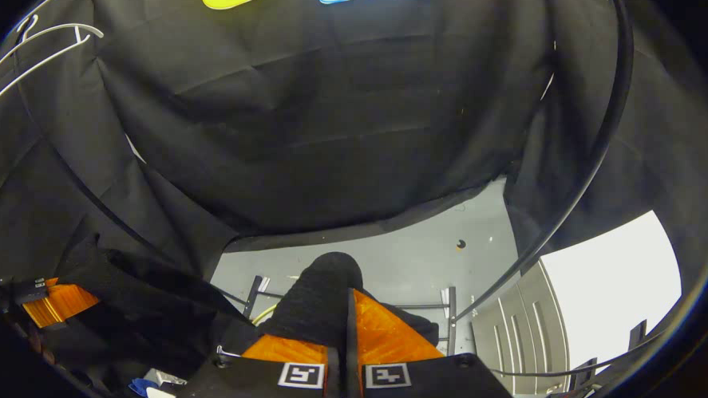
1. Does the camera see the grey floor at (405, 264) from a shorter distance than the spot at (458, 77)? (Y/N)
N
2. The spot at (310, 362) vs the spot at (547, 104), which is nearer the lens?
The spot at (310, 362)
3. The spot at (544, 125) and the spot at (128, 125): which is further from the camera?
The spot at (544, 125)
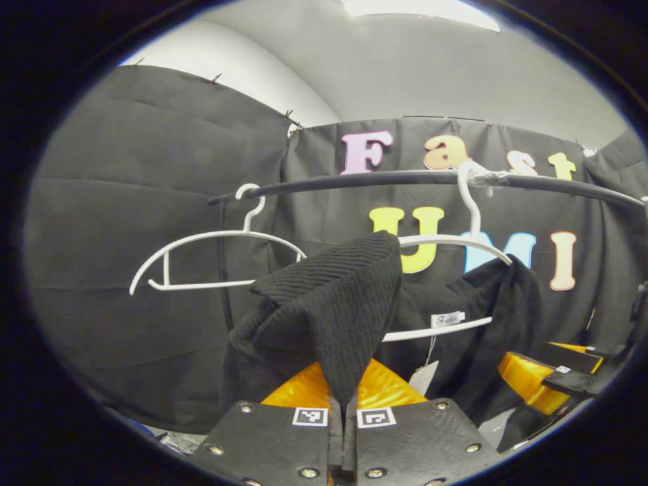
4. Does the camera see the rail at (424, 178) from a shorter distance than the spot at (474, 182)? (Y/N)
N
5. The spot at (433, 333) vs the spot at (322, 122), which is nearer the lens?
The spot at (433, 333)
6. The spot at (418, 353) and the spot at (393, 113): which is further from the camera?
The spot at (393, 113)
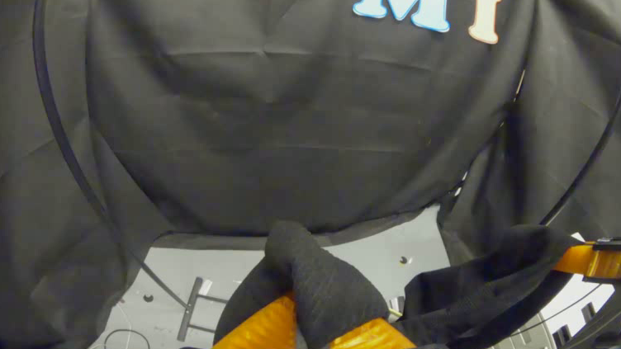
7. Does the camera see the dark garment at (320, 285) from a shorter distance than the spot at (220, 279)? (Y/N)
Y
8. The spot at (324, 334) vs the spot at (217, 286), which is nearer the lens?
The spot at (324, 334)
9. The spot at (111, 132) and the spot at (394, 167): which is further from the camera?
The spot at (394, 167)
